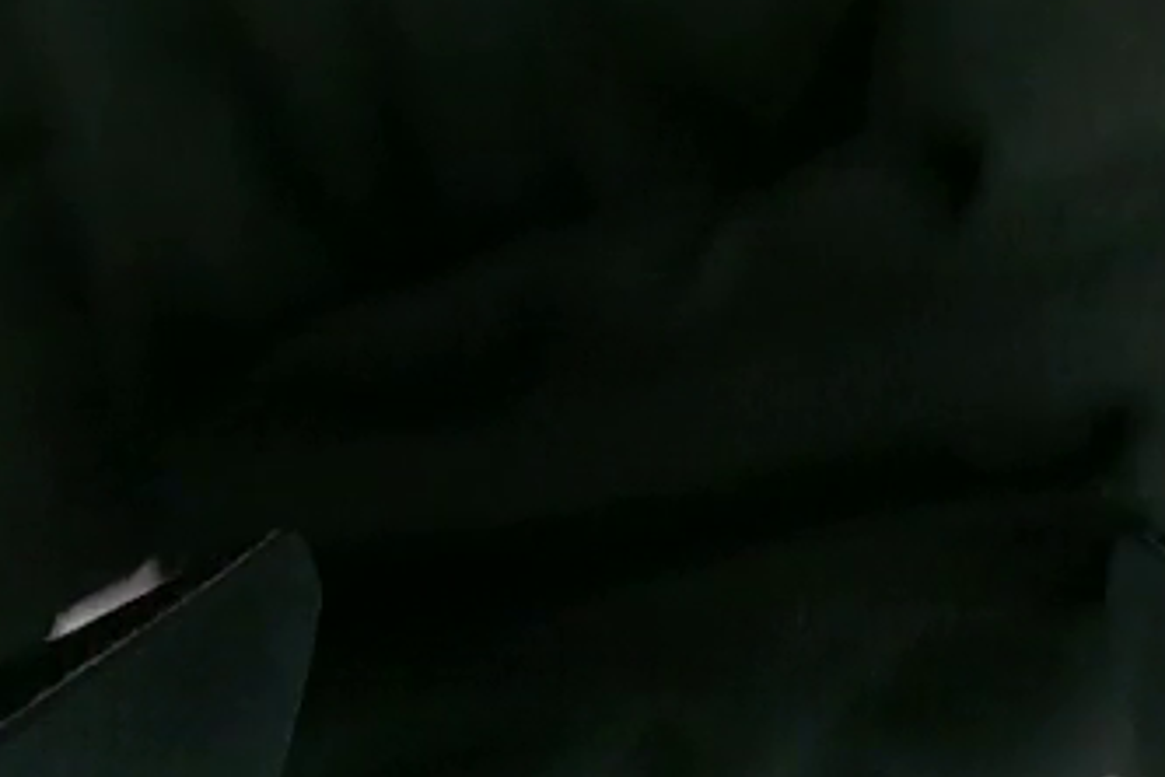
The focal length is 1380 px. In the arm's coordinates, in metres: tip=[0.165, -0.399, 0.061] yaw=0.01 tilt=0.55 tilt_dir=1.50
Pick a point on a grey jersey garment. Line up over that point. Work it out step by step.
Grey jersey garment: at (250, 36)
Spot straight below the gripper: (706, 539)
Error right in the picture ~ -0.047 m
Error up in the picture ~ 0.054 m
Picture right, in the arm's axes = (cos(yaw), sin(yaw)) = (cos(0.01), sin(0.01)) = (1.000, 0.010)
Picture up, in the arm's axes = (-sin(yaw), cos(yaw)) = (-0.010, 1.000)
Move = error right * picture right + error up * picture up = -0.047 * (1.000, 0.010) + 0.054 * (-0.010, 1.000) = (-0.048, 0.054) m
Goal = tip + move = (0.165, -0.399) + (-0.048, 0.054) = (0.117, -0.345) m
Length of the move = sqrt((-0.048)**2 + 0.054**2) = 0.072 m
Lined up before the move (within 0.02 m)? 0.072 >= 0.02, so no
